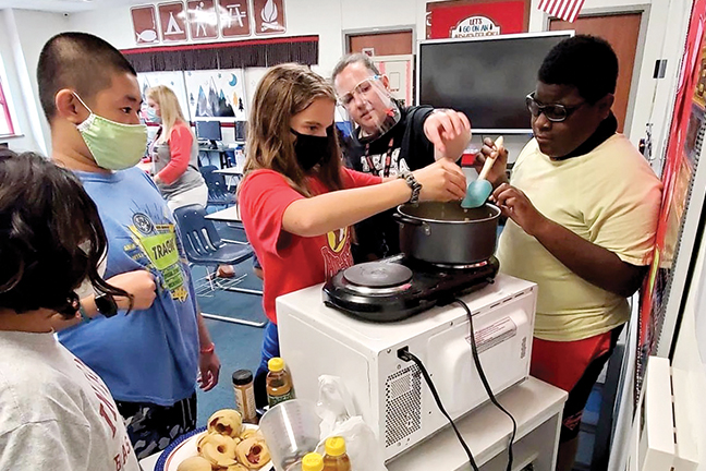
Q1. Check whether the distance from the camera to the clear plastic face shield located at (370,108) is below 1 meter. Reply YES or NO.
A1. NO

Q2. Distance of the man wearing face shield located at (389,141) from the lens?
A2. 2.17 meters from the camera.

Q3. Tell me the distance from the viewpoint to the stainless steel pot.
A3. Estimated at 1.46 meters.

